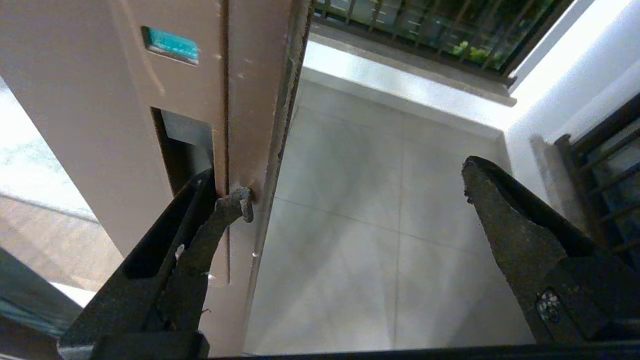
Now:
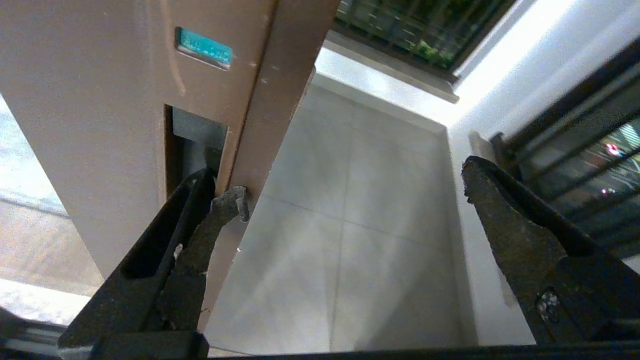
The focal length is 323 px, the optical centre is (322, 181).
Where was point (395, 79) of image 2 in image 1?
[445, 86]
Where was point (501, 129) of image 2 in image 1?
[567, 131]
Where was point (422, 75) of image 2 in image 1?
[473, 80]
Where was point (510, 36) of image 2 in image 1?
[573, 32]
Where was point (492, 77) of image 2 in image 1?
[553, 76]
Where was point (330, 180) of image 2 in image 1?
[383, 192]
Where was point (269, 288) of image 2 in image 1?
[329, 303]
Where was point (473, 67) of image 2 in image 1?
[531, 68]
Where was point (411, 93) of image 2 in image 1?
[463, 99]
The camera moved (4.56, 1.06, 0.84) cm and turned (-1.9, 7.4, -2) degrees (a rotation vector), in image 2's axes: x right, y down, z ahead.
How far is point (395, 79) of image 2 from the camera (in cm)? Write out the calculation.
Same point in image 1: (445, 86)
Lens distortion: small
Corrected for the turn = (445, 86) rotated by (1.9, -7.4, 2) degrees = (403, 82)
Parallax in x = 403 - 395 = 8 px, too small to triangulate
Depth by eye ≈ 163.8 cm
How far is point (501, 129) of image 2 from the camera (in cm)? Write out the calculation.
Same point in image 1: (567, 131)
Lens distortion: small
Corrected for the turn = (567, 131) rotated by (1.9, -7.4, 2) degrees = (509, 132)
Parallax in x = 509 - 501 = 8 px, too small to triangulate
Depth by eye ≈ 144.2 cm
